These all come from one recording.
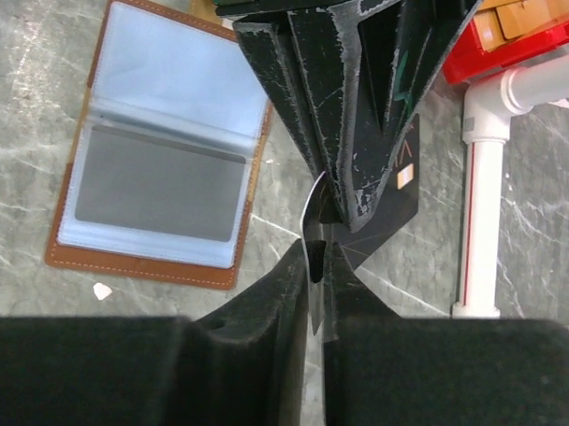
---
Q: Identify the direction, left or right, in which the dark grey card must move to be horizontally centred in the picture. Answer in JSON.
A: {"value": "right"}
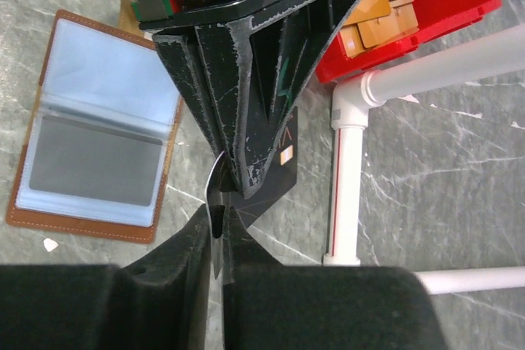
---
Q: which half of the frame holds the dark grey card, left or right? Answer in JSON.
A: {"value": "left"}
